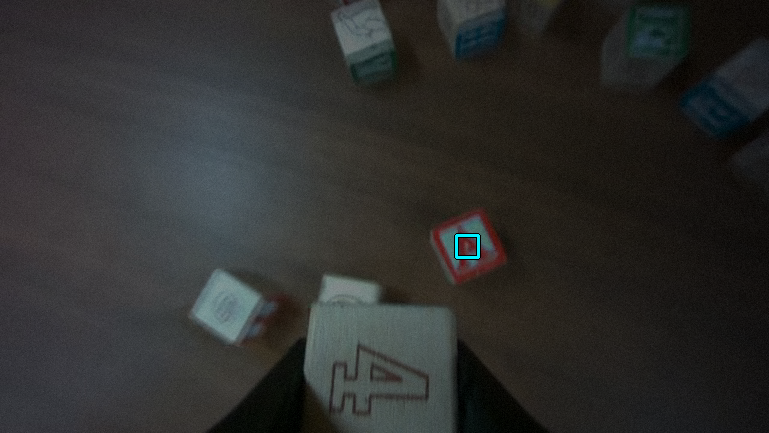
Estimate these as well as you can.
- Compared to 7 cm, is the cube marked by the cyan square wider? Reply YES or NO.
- NO
